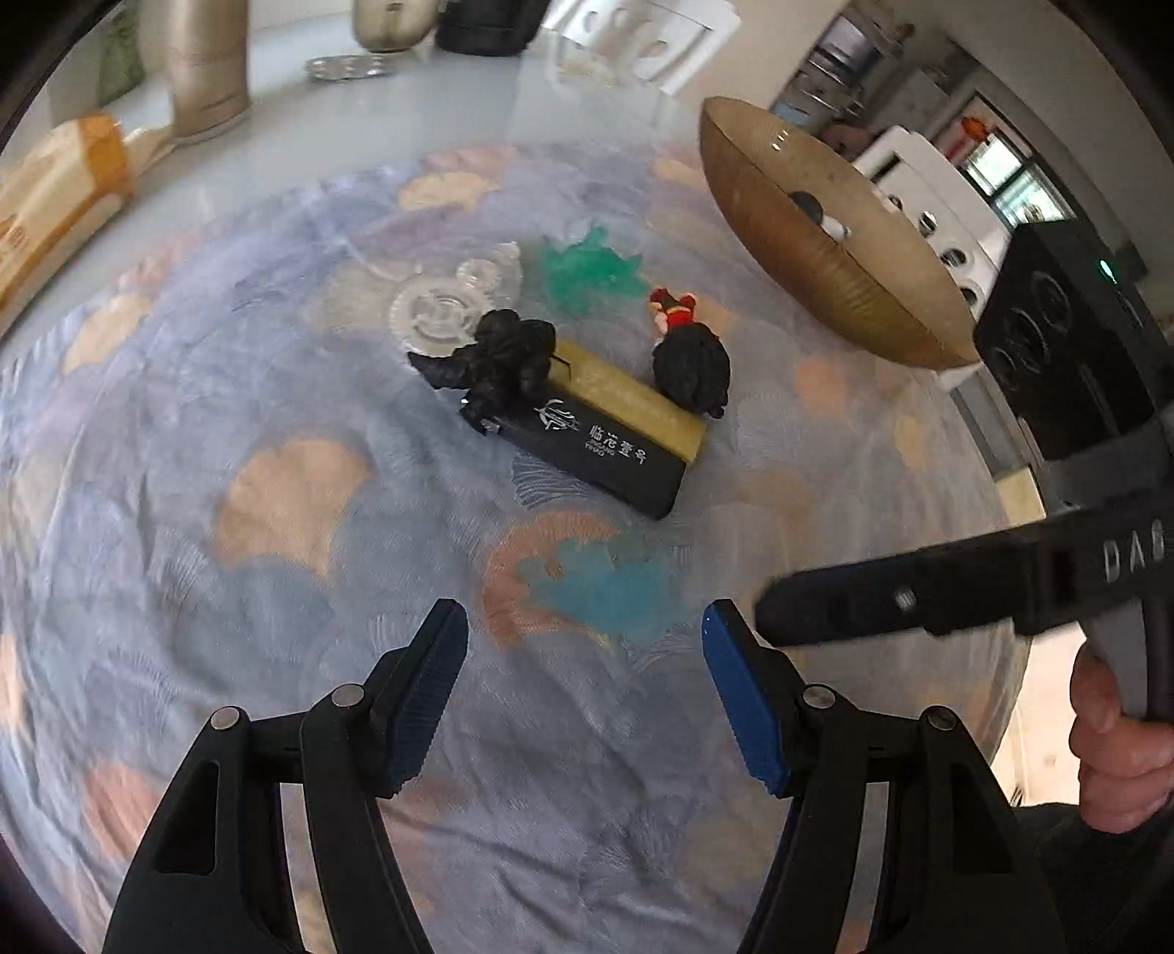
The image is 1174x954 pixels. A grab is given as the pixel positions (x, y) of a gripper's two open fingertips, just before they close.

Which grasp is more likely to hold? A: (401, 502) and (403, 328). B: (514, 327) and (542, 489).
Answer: B

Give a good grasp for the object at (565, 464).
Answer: [[470, 333], [580, 499]]

